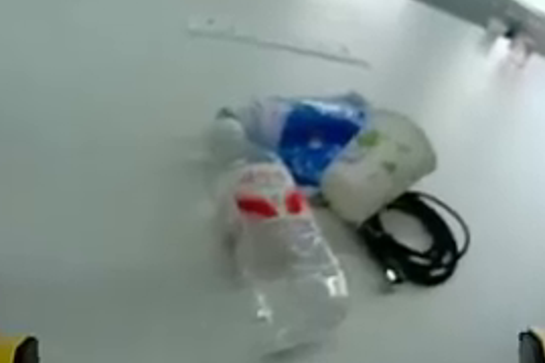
Scanning the photo from its left edge to its right, does the centre come after or before the white paper cup?
Answer:
before
If things can only be pushed leftward in the camera's view, which of the white paper cup or the bottle at (290, 268) should be pushed to widen the gap between them?
Answer:
the bottle
Trimming the image upward from its lower edge, which of the white paper cup or the bottle at (290, 268) is the last to be trimmed off?
Answer:
the white paper cup
If a banner gradually covered the image from the top down, which of the white paper cup or the bottle at (290, 268) would be hidden first?
Answer:
the white paper cup
